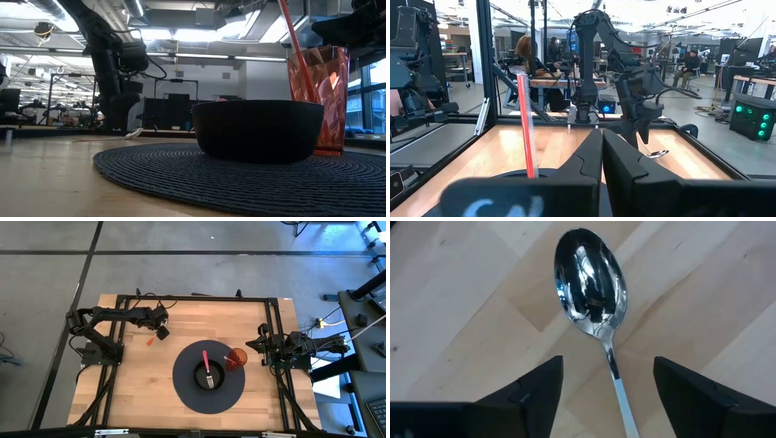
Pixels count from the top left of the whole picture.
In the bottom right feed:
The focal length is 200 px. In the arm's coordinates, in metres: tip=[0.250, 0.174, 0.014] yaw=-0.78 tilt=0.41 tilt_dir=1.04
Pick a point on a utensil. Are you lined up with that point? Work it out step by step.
Utensil: pixel (590, 281)
Going straight down, the gripper lands at: (603, 361)
Gap right in the image ≈ -0.007 m
Gap up in the image ≈ 0.050 m
Image right, in the arm's axes = (cos(yaw), sin(yaw)) = (cos(-0.78), sin(-0.78)) = (0.711, -0.703)
Image up, in the arm's axes = (-sin(yaw), cos(yaw)) = (0.703, 0.711)
Move = gap right × image right + gap up × image up = -0.007 × (0.711, -0.703) + 0.050 × (0.703, 0.711) = (0.030, 0.040) m
Target = tip + move = (0.250, 0.174) + (0.030, 0.040) = (0.280, 0.214) m
Distance to move = √(0.030² + 0.040²) = 0.050 m
Lined up (within 0.02 m)? 0.050 ≥ 0.02, so no
